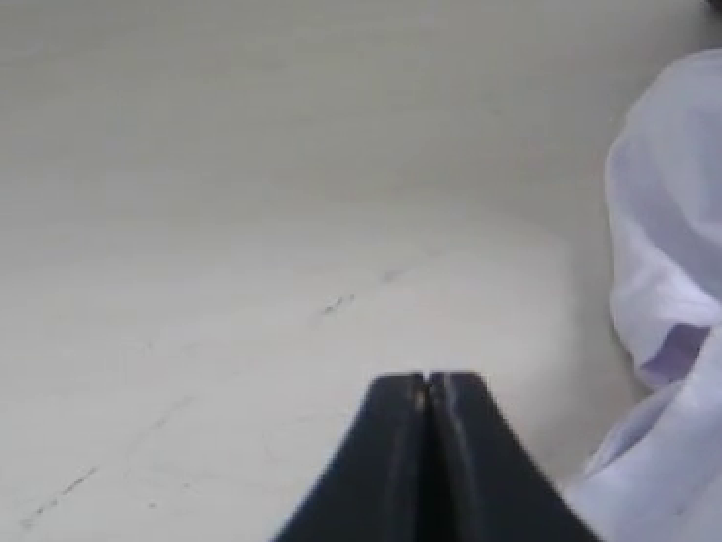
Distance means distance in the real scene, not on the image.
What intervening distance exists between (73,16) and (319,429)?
15.93 inches

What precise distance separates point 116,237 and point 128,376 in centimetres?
8.9

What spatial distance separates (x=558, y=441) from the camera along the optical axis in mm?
317

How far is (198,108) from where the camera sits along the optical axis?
51.6cm

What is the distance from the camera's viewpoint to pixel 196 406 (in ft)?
1.158

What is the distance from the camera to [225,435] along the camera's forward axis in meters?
0.341

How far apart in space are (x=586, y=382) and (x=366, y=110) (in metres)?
0.212

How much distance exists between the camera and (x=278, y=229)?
424 mm

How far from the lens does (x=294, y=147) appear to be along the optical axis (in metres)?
0.473

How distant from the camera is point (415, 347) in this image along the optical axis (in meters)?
0.358

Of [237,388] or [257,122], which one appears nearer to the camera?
[237,388]

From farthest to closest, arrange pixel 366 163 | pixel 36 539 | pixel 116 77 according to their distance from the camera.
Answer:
pixel 116 77 > pixel 366 163 > pixel 36 539

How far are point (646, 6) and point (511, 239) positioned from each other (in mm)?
222

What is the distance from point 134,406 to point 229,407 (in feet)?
0.118

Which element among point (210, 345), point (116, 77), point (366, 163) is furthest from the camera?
point (116, 77)

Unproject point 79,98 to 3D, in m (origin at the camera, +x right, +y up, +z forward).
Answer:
(-0.157, 0.096, 0.541)

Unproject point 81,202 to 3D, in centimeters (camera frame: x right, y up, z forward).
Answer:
(-13.2, 3.3, 46.3)

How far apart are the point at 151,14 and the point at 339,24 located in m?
0.130

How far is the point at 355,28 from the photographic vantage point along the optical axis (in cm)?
56.5

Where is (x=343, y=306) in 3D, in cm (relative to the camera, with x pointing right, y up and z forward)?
(-0.7, -1.4, 38.1)

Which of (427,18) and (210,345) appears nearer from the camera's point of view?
(210,345)

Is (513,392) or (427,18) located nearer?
(513,392)

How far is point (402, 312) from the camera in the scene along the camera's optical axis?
374 mm
